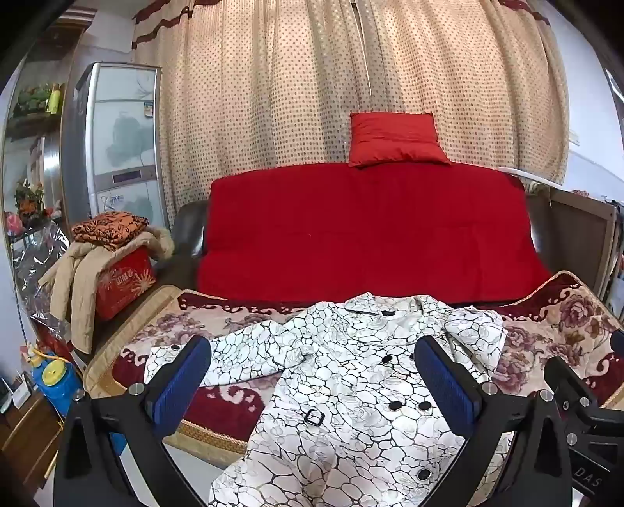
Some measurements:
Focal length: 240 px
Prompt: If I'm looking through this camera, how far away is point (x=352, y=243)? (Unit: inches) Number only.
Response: 31.8

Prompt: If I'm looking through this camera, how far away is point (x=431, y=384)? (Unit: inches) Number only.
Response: 3.5

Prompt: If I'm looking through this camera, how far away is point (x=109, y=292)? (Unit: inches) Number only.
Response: 23.1

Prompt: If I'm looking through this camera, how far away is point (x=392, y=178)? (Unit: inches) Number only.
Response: 31.7

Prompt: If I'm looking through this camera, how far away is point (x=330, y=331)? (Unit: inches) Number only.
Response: 21.8

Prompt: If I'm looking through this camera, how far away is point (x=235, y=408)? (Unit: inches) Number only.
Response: 15.3

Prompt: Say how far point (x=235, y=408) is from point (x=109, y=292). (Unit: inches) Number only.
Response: 23.1

